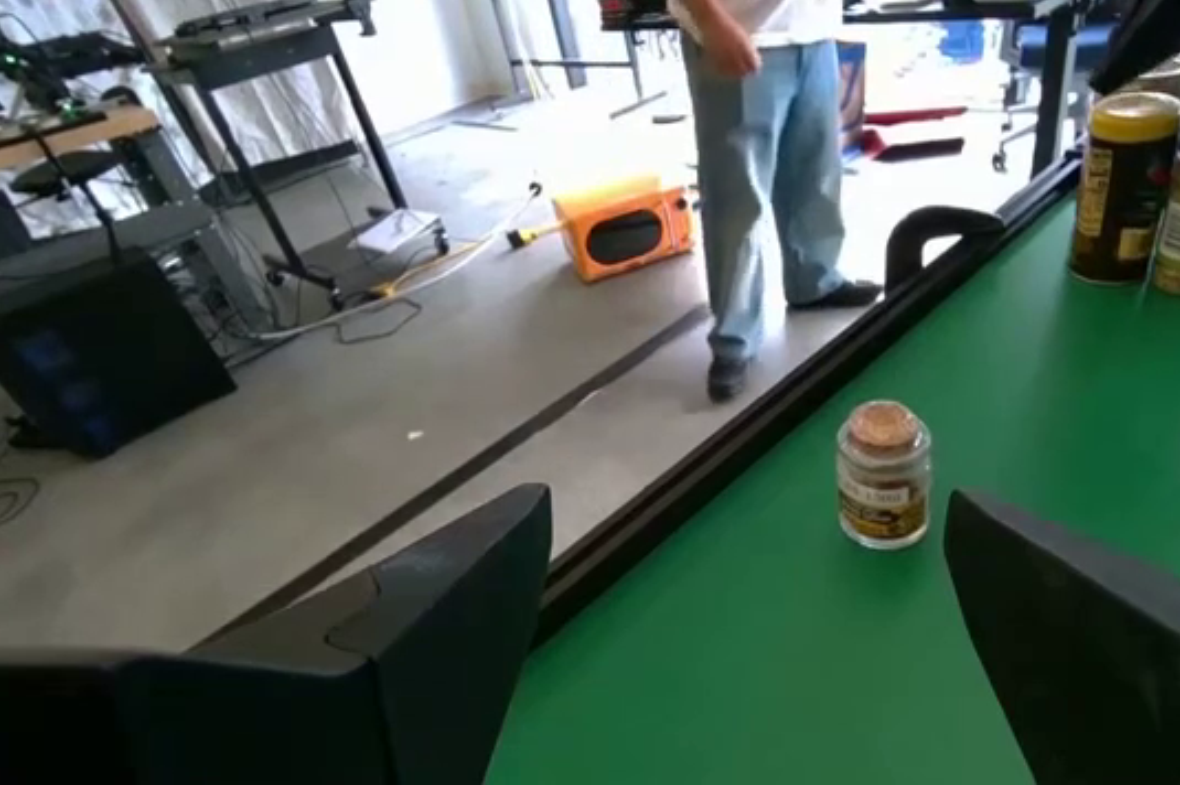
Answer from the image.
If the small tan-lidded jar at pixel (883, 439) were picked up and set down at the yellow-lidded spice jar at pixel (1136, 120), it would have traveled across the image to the right.
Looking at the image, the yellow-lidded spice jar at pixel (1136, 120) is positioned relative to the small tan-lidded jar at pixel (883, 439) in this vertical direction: up.
